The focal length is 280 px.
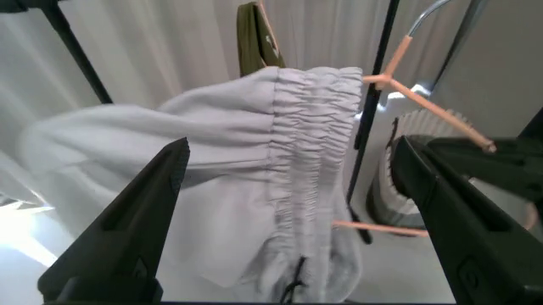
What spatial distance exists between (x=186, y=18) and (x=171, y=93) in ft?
1.190

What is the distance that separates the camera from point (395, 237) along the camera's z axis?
1266mm

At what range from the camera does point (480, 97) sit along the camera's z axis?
1.475 meters

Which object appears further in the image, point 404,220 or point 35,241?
point 35,241

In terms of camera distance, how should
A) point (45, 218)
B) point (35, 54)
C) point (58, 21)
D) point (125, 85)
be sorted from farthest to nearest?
point (45, 218) → point (125, 85) → point (35, 54) → point (58, 21)

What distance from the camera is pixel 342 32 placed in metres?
1.462

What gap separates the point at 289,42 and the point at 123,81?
809 millimetres

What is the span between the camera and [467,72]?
59.69 inches

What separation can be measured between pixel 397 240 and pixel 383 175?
42.0cm

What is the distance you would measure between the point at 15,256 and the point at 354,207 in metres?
1.669

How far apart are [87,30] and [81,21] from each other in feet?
0.121

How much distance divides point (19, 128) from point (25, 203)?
21.88 inches

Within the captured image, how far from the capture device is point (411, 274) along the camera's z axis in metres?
1.162

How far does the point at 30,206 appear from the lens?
1.492 metres

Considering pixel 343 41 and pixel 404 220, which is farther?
pixel 343 41

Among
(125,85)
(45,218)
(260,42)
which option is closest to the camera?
(260,42)

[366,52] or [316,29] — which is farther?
[366,52]

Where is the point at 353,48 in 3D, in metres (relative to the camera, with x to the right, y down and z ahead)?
(0.477, -0.602, 1.559)

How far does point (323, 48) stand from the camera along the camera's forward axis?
1493mm

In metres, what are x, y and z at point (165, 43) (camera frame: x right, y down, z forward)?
(-0.441, -0.468, 1.155)

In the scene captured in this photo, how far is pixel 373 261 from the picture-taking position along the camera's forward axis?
1214 millimetres

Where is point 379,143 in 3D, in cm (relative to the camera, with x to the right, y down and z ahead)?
(59.4, -5.7, 148.2)

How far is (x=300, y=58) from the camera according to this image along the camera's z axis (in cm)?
147.8
